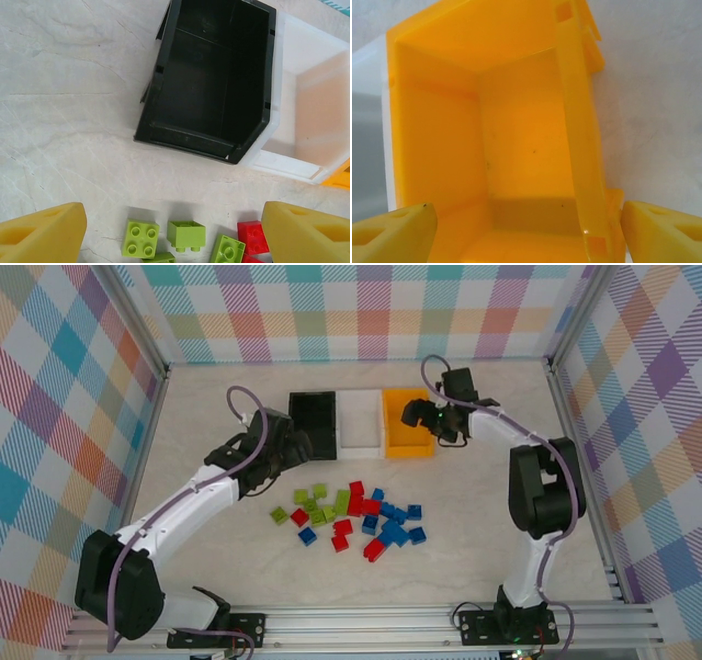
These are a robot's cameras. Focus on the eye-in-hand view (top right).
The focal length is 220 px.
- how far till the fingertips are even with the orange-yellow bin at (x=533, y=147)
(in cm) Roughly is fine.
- About 8 cm
